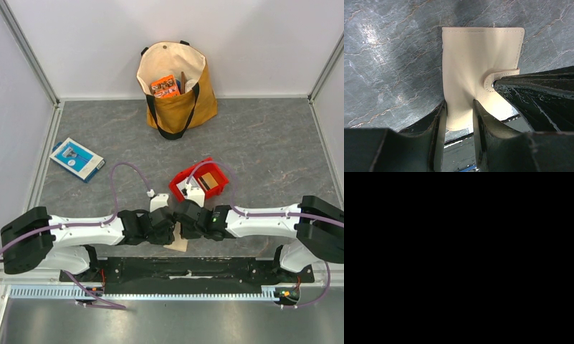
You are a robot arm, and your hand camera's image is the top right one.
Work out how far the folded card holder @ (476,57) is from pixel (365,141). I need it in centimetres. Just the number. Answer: 11
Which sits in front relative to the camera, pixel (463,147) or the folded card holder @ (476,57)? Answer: folded card holder @ (476,57)
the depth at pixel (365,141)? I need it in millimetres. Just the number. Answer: 33
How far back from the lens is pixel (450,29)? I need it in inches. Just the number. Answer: 5
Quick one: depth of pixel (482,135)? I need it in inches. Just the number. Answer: 3
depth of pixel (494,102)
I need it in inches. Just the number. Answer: 6
